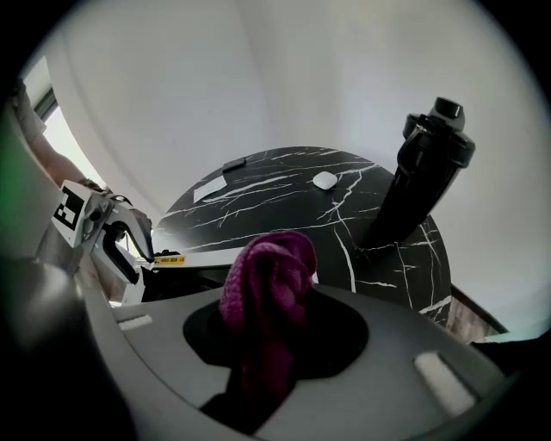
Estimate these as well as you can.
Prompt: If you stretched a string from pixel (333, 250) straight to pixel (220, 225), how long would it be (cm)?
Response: 25.0cm.

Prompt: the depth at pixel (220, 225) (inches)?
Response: 11.7in.

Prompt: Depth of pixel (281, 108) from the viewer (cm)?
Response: 65.2cm.

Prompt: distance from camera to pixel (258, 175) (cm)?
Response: 40.0cm.

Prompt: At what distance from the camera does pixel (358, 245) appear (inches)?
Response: 7.7in.

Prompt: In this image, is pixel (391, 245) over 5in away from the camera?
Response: Yes.

